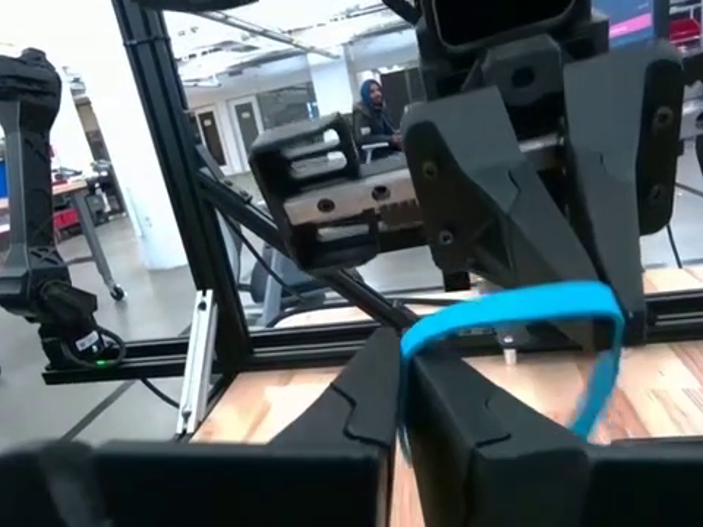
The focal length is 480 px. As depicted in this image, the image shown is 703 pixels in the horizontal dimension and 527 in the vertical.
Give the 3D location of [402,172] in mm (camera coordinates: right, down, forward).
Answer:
(17, -31, 163)

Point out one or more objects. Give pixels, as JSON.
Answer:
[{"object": "band", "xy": [409, 341]}]

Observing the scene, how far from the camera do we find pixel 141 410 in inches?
84.49

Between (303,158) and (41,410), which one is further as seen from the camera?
(41,410)

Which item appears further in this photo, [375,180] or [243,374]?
[243,374]

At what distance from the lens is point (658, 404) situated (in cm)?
37.4

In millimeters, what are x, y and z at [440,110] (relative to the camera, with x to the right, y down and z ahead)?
(25, -43, 134)

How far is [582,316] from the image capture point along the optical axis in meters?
0.086

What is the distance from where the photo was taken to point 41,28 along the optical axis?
4170mm

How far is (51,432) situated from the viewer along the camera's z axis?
2.105 m

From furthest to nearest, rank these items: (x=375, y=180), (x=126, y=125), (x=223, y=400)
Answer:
(x=126, y=125) > (x=223, y=400) > (x=375, y=180)

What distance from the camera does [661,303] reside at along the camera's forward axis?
491mm

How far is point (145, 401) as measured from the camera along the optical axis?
2.225 metres

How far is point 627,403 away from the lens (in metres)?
0.383

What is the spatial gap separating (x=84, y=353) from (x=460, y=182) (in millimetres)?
629

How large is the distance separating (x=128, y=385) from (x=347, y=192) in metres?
2.589

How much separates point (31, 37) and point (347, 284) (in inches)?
199.93

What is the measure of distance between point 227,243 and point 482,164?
1.498ft
